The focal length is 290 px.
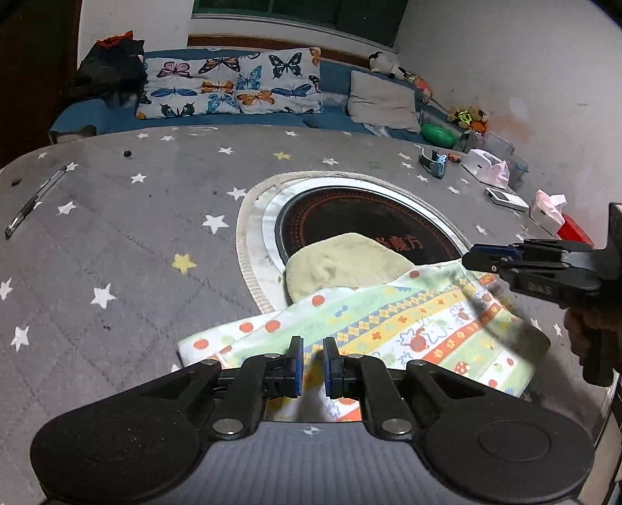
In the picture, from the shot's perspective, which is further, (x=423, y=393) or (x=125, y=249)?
(x=125, y=249)

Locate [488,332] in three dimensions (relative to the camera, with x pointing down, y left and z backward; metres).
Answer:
(0.055, -0.160, -0.225)

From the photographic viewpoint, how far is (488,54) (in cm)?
140.5

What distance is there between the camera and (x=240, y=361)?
0.536ft

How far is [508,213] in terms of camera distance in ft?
1.598

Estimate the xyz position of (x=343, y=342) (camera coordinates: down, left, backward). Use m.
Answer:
(0.045, -0.019, -0.182)

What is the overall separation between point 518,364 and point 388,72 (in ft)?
7.582

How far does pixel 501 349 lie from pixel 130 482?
26.7cm

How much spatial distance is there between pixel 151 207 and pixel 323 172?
8.98 inches

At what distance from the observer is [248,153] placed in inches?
14.85

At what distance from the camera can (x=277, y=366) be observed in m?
0.104

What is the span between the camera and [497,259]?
0.231m

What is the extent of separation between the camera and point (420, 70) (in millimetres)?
2058

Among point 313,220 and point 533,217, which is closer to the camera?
point 313,220

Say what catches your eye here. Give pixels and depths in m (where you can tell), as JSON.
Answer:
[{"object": "round black hob", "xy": [361, 224], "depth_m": 0.317}, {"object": "pen", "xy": [34, 201]}, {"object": "tissue pack", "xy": [548, 206], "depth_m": 0.488}]

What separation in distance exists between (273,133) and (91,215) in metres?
0.327

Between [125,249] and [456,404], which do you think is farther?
[125,249]

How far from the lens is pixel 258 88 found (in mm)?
1437
